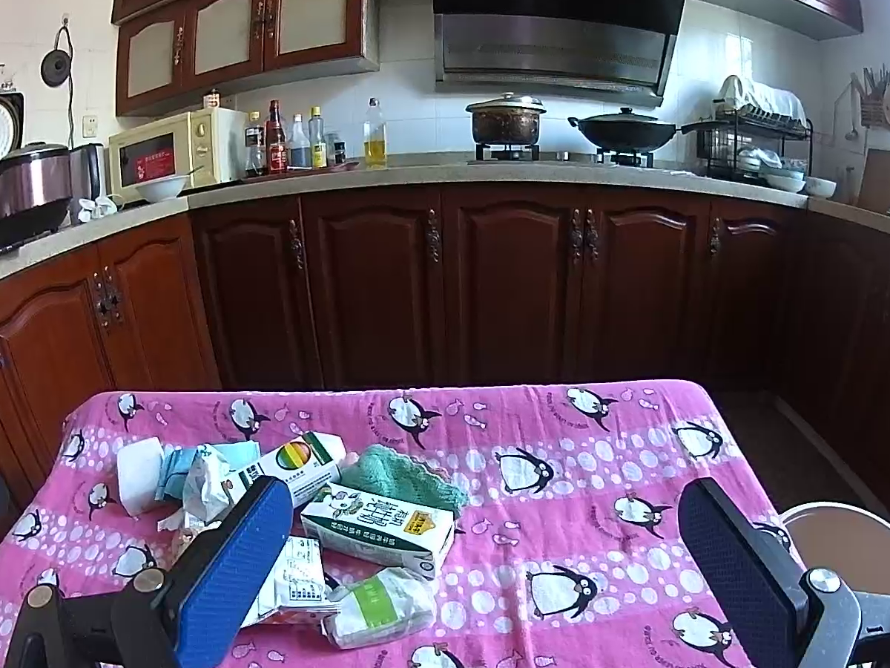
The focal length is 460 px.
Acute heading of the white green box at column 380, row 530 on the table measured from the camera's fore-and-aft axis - 71 degrees
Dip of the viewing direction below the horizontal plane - 23 degrees
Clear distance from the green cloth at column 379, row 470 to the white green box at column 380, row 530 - 10 millimeters
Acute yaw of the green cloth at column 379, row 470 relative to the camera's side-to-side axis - 23 degrees
